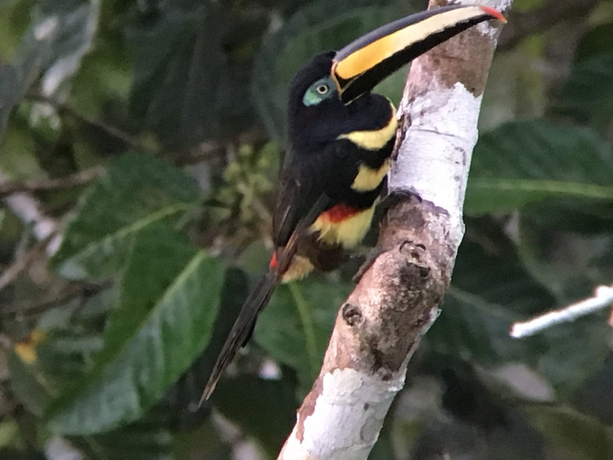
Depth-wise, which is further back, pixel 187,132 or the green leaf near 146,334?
Pixel 187,132
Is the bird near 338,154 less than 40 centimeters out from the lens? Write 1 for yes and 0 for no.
0
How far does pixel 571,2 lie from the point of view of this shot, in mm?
935 millimeters
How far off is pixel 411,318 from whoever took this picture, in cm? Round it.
55 centimeters
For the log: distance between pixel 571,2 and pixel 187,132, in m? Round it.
0.35 meters
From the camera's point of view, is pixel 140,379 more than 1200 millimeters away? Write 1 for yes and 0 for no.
0
